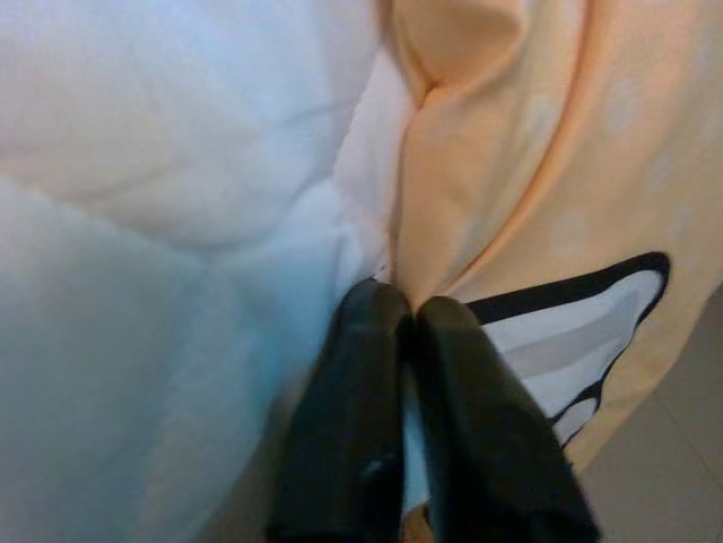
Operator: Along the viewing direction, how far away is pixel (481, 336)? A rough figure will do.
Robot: 3 inches
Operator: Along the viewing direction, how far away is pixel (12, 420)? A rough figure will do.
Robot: 3 inches
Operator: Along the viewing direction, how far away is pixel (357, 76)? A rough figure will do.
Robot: 3 inches
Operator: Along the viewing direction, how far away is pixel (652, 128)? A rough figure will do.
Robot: 4 inches
